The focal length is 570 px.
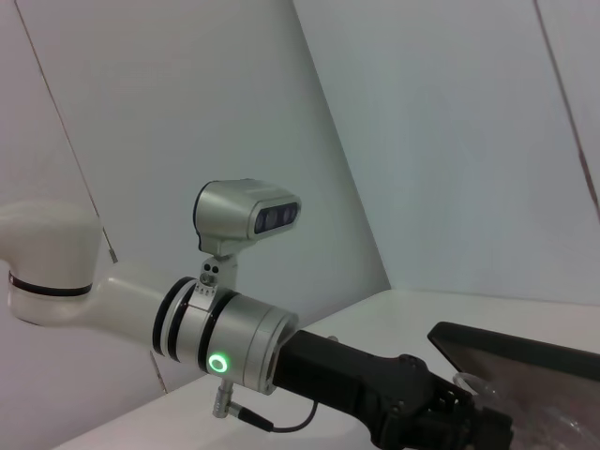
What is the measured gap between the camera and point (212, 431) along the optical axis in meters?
0.555

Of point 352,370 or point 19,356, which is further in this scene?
point 19,356

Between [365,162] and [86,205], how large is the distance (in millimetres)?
388

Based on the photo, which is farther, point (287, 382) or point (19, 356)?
point (19, 356)

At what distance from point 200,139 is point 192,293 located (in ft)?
1.496

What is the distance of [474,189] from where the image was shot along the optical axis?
0.655 m

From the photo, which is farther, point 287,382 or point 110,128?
point 110,128

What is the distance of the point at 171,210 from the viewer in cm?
78.4

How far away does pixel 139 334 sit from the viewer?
38.0cm

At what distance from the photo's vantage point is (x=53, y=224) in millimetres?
377

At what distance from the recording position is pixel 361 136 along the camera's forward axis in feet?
2.673

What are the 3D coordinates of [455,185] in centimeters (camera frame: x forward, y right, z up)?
(68.1, 17.8, 5.0)

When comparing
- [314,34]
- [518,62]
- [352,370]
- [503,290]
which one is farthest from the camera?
[314,34]

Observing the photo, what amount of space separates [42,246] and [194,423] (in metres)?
0.297

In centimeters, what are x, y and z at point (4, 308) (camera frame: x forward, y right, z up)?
(71.1, -37.4, -10.2)

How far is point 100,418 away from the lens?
2.460 feet

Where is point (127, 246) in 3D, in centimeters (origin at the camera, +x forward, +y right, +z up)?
(76.3, -23.8, -2.6)

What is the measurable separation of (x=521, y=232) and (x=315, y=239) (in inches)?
13.10

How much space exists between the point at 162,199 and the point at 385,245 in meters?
0.335

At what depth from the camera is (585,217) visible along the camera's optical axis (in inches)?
21.34

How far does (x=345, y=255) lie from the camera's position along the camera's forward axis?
88.8 centimetres

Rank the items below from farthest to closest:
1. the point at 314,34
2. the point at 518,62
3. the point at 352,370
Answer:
the point at 314,34
the point at 518,62
the point at 352,370

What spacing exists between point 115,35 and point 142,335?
20.41 inches
